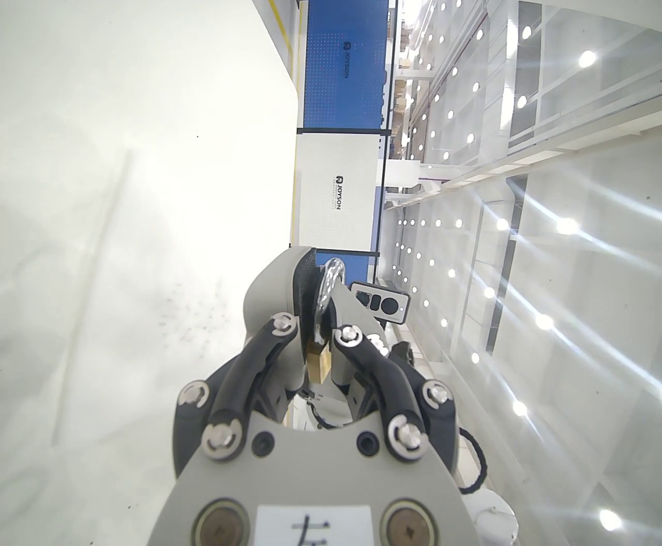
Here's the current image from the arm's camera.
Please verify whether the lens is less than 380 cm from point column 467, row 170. no
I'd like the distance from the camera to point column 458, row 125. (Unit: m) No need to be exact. 6.66 m
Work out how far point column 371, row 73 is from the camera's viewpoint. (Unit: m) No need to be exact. 2.49 m
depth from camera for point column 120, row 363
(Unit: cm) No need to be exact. 18 cm
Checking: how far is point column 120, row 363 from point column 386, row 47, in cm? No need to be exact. 336 cm
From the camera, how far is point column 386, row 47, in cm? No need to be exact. 240 cm
